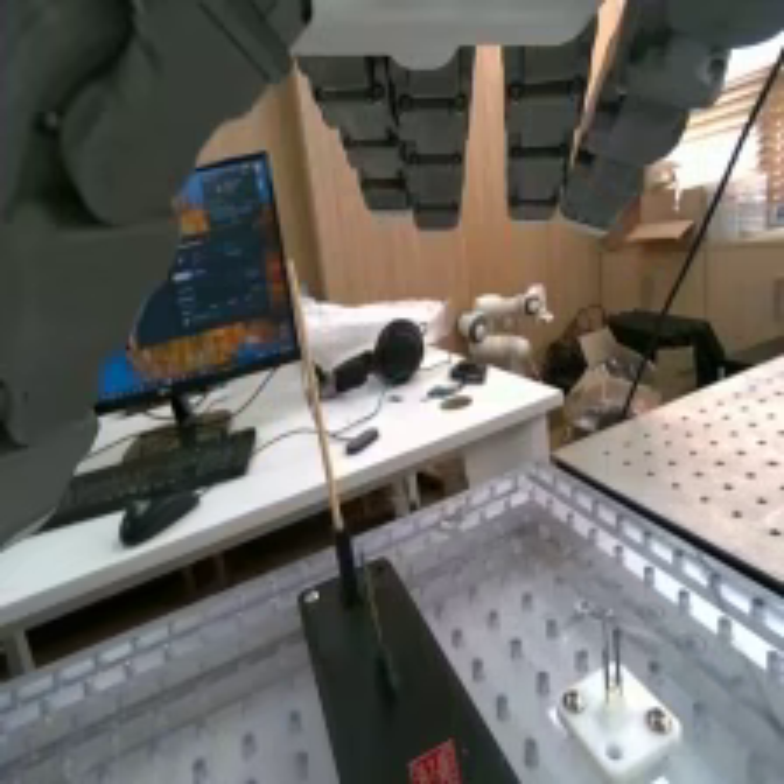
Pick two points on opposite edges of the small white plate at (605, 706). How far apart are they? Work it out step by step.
True span ≈ 3.9 cm
Opposite edges: (571, 729), (642, 684)
Span in the image = sqrt((642 - 571)^2 + (729 - 684)^2) = 84 px
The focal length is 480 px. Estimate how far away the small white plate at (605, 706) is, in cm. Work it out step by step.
Depth = focal length * true span / span in the image = 480 * 3.9 / 84 = 22.3 cm
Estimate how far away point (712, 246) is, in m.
2.569
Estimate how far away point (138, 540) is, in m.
0.633
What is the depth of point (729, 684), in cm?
22.8
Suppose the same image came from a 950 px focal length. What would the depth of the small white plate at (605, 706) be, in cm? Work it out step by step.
Depth = focal length * true span / span in the image = 950 * 3.9 / 84 = 44.1 cm
